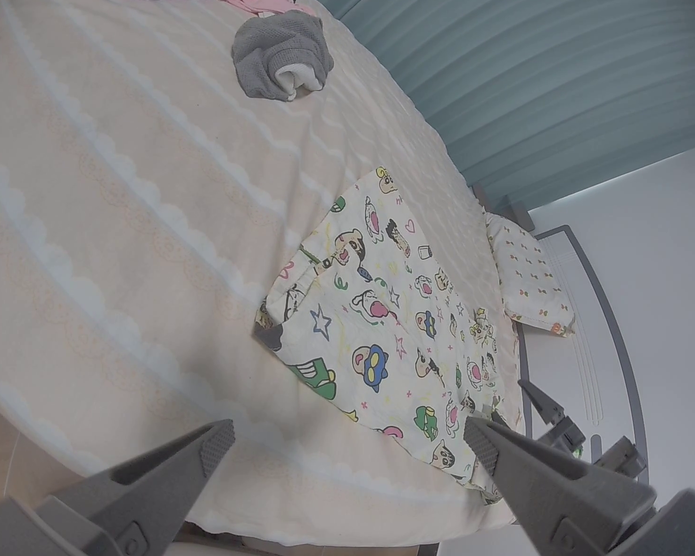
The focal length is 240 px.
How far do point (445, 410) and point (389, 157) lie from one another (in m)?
0.468

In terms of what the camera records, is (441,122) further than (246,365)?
Yes

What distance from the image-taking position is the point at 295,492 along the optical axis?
0.137m

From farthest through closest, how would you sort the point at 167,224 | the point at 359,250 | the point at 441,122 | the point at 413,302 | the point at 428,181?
the point at 441,122 → the point at 428,181 → the point at 413,302 → the point at 359,250 → the point at 167,224

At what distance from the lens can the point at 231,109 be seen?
0.737 ft

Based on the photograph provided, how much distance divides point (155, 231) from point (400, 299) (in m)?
0.275

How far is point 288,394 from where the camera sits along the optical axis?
6.48 inches

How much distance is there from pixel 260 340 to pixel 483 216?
1371mm

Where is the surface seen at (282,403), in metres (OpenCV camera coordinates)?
(-0.047, 0.089, 0.159)

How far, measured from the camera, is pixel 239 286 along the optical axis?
0.170 meters

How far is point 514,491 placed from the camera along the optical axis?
0.047 meters

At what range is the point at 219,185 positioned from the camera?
0.609ft

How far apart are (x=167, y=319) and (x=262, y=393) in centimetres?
7.9

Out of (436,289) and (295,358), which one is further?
(436,289)

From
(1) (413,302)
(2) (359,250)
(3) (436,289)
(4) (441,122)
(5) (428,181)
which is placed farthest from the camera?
(4) (441,122)

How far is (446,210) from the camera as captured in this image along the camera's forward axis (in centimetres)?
65.9

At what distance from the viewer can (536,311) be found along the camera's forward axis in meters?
0.824

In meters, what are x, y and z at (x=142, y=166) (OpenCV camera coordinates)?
(-0.151, -0.087, 0.142)

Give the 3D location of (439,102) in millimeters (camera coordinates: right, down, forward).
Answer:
(518, -1016, 1201)

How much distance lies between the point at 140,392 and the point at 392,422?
215 mm

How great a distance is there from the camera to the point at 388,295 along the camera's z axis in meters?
0.297

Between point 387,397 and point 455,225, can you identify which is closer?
point 387,397

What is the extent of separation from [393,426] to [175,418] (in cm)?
19.1
